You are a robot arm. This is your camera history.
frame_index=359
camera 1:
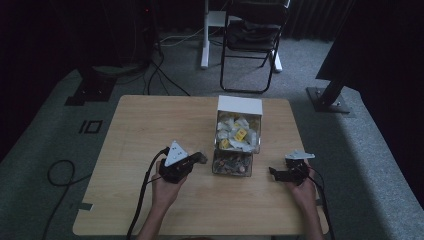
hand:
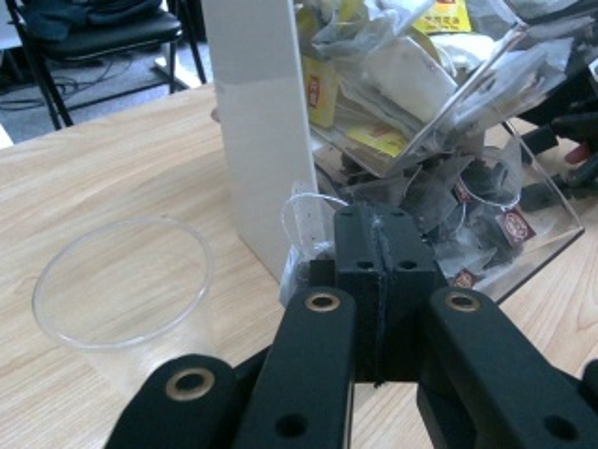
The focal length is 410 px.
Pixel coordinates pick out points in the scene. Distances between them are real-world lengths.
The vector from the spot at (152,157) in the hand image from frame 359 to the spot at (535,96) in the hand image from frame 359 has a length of 33.2 cm.
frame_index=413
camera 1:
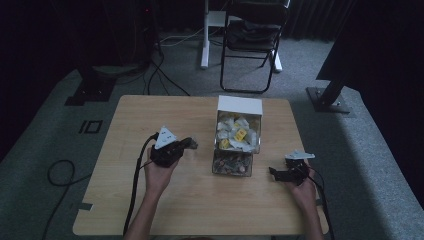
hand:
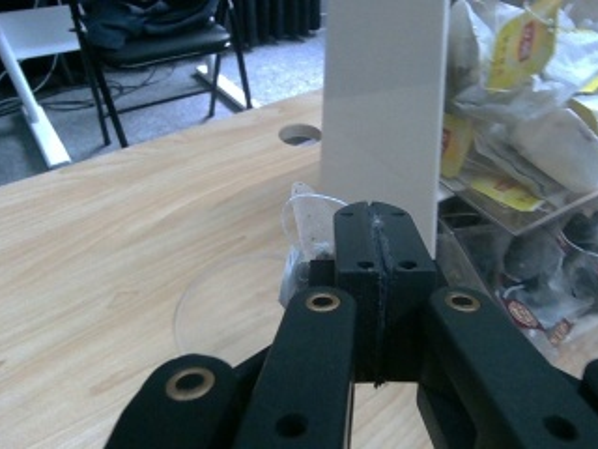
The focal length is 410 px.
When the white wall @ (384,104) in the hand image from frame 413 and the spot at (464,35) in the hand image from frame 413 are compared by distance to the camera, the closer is the spot at (464,35) in the hand image from frame 413.
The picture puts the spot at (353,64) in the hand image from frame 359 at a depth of 15.9 cm.
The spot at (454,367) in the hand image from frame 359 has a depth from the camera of 6.1 cm.
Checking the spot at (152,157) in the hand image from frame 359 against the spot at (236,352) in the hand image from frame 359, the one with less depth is the spot at (236,352) in the hand image from frame 359.
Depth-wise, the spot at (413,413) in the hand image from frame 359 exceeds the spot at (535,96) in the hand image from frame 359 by 4.4 cm.
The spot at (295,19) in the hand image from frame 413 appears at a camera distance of 224.3 cm.
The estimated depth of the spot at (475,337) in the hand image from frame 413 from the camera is 6.3 cm.
